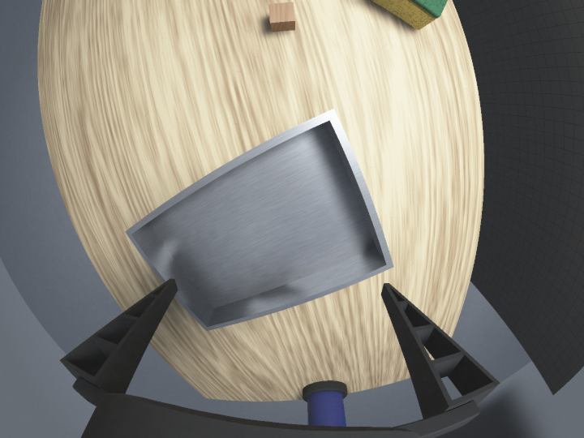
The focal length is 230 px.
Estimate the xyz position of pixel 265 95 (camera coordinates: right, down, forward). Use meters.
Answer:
(-0.023, -0.107, 0.176)

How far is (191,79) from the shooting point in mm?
168

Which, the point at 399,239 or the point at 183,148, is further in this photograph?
the point at 399,239

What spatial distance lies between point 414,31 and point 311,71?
11.6cm

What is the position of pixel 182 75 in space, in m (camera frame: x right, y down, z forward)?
(-0.103, -0.135, 0.166)

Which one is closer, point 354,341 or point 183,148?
point 183,148

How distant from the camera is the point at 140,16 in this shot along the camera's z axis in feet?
0.435

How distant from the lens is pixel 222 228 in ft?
0.731

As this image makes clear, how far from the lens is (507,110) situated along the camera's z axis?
0.909 ft

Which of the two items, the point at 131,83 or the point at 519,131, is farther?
the point at 519,131

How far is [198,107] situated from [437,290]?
0.359 meters

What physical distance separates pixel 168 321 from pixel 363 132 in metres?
0.365

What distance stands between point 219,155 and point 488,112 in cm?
56.1

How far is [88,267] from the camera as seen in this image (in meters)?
1.097

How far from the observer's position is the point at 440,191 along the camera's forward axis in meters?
0.205

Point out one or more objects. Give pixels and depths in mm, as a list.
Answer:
- cube (282, 16): 130 mm
- tray (268, 229): 222 mm

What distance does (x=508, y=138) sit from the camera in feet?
0.993

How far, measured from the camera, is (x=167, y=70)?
163 millimetres
